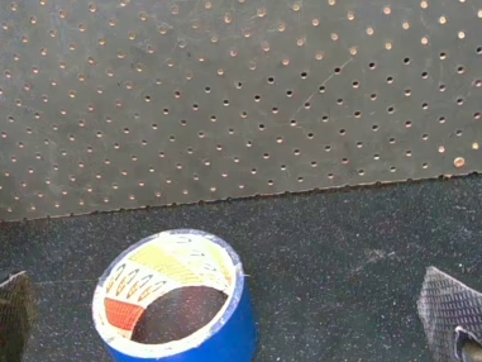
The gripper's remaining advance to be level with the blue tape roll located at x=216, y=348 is 6.4 cm.
